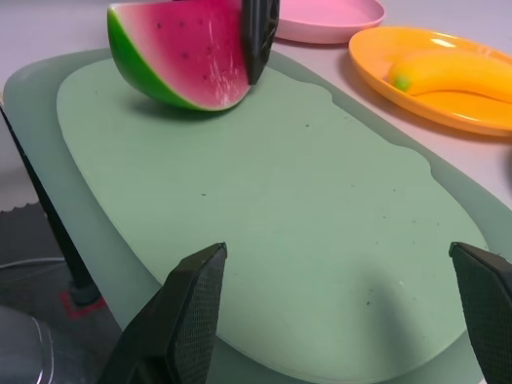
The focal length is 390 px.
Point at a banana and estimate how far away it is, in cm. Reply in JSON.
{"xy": [436, 70], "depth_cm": 30.4}
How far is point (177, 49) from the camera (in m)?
0.20
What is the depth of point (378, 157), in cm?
24.5
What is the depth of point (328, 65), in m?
0.34
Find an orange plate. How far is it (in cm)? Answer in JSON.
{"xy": [377, 48], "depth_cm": 35.6}
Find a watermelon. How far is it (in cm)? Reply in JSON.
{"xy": [177, 51], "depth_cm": 20.4}
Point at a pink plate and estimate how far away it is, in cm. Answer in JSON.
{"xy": [313, 26], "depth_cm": 34.3}
